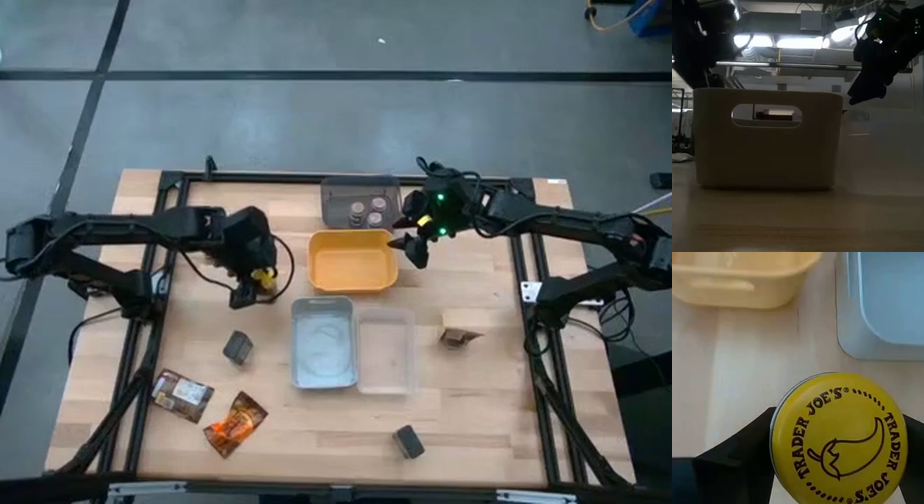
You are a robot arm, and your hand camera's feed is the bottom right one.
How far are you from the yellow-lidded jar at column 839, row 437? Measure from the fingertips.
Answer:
3.7 cm, roughly.
